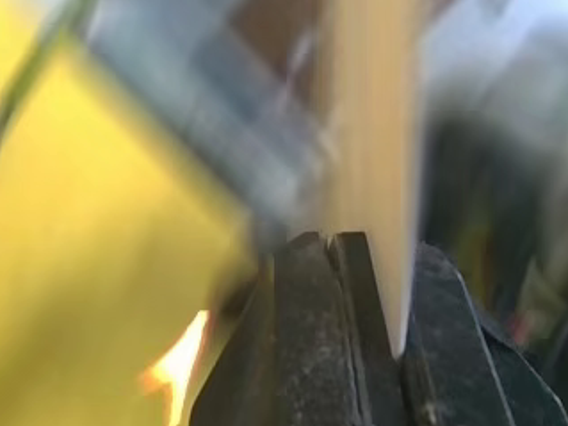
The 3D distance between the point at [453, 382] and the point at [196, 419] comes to 2 centimeters.
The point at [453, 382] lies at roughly 6 centimeters from the camera.
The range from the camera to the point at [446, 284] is 7 centimeters.
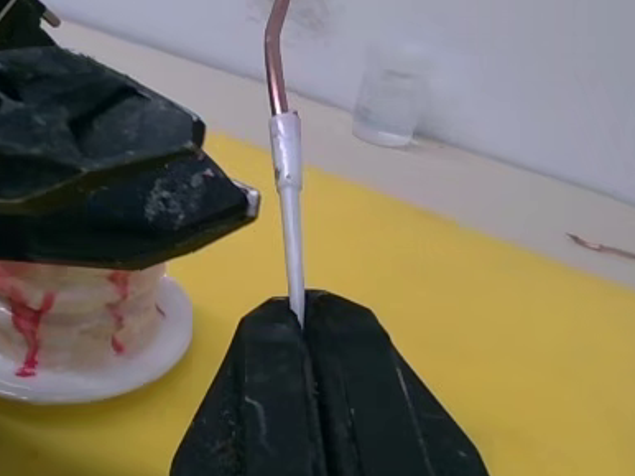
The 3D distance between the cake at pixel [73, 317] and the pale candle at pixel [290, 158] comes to 17 centimeters.
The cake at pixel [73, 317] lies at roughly 24 centimeters from the camera.
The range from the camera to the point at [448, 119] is 75 centimeters.
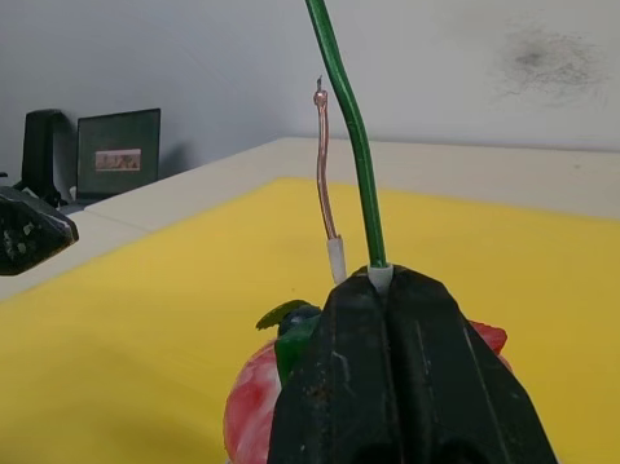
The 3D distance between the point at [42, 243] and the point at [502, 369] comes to 15 centimeters.
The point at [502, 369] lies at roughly 7 centimeters from the camera.
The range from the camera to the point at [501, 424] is 6 centimeters.
